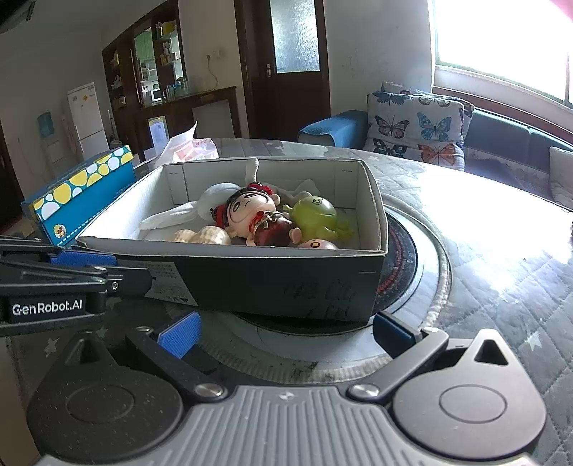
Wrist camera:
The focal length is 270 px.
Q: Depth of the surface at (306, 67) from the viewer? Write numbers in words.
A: Two hundred three centimetres
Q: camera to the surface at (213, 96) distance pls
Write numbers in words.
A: Two hundred seven centimetres
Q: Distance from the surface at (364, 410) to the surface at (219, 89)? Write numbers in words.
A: Two hundred sixty-one centimetres
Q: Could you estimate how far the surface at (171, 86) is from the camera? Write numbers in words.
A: Two hundred thirty centimetres
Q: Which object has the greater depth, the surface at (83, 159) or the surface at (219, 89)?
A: The surface at (83, 159)
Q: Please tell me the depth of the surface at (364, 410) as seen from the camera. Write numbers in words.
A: Five centimetres
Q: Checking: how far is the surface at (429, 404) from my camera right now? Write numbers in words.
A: Five centimetres
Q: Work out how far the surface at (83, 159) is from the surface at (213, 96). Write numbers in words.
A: Two hundred fifty-seven centimetres
